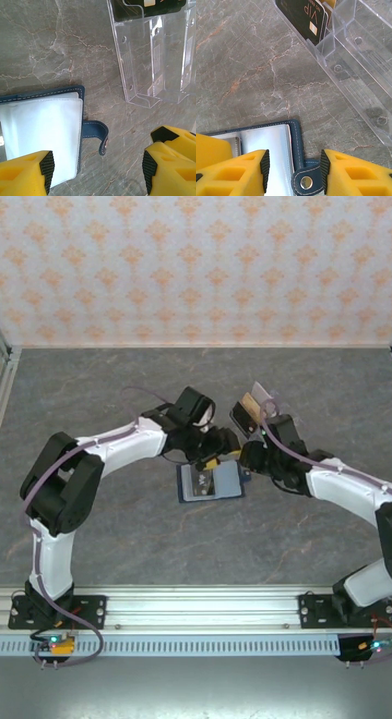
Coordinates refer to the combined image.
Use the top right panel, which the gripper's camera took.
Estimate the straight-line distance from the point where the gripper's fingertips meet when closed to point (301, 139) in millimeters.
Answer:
71

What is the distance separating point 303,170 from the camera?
5.67 inches

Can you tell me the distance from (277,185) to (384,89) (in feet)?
0.456

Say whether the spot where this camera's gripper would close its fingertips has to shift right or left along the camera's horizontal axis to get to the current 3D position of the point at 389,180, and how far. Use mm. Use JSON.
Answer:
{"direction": "right", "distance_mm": 35}

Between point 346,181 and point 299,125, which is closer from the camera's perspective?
point 346,181

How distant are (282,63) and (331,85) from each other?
63 millimetres

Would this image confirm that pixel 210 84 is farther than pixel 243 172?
Yes

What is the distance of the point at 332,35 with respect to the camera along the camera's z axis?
141mm

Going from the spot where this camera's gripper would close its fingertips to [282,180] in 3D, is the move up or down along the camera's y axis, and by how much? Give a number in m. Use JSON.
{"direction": "down", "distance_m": 0.052}

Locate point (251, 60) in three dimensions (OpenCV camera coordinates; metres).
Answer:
(-0.055, -0.049, 0.205)

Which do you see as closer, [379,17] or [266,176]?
[266,176]

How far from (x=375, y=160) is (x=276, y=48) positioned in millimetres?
156

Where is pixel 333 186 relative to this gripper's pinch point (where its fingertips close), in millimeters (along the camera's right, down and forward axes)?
(16, 4, -26)

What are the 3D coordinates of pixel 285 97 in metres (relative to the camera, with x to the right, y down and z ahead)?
(-0.009, -0.001, 0.178)

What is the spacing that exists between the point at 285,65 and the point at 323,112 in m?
0.070

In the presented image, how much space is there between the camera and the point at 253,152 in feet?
0.276

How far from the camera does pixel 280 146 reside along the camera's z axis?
0.546 feet

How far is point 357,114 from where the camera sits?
14.5cm

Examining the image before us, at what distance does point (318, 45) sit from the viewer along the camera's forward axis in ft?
0.470

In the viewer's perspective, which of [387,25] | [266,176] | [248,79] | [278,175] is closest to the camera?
[266,176]

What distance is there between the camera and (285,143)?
0.545ft

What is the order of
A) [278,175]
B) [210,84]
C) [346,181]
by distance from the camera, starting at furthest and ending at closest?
[210,84], [278,175], [346,181]

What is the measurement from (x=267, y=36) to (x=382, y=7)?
127mm

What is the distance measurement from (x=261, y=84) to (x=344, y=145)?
11.5 centimetres

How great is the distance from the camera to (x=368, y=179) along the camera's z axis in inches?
2.61

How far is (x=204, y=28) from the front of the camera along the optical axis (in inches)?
10.00

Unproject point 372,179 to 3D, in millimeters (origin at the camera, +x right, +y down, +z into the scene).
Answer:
(31, 32, 63)
